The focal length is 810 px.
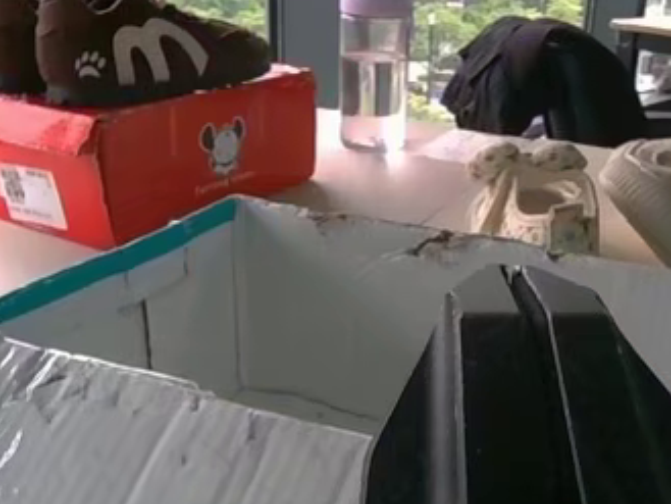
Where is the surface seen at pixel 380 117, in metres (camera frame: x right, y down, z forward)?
(0.041, -0.122, 0.729)

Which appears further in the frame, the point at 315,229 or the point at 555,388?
the point at 315,229

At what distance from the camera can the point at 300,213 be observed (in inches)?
12.50

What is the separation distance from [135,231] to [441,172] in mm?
270

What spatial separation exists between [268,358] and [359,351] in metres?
0.04

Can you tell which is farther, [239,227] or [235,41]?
[235,41]

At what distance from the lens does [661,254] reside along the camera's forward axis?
0.48 metres

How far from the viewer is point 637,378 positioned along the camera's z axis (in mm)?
67

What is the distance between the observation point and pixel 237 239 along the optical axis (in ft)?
1.08

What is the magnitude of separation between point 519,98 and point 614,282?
0.81 meters

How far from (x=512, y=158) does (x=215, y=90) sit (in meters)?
0.20

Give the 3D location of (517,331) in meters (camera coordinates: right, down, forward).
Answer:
(0.017, 0.007, 0.074)

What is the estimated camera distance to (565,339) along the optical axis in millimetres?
71

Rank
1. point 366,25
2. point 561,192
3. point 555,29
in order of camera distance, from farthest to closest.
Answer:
1. point 555,29
2. point 366,25
3. point 561,192

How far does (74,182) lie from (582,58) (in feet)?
2.32

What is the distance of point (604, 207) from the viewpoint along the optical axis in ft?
1.89

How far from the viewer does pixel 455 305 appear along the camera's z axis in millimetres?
80

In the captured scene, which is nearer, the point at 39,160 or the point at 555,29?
the point at 39,160

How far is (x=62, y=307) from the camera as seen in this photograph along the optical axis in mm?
246

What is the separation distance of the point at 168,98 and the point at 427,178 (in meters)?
0.23

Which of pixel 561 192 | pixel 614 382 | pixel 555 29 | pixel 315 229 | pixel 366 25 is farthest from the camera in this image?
pixel 555 29

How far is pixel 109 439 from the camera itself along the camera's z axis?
0.458ft

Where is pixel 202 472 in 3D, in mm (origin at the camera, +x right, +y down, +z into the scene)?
(-20, 34, 128)
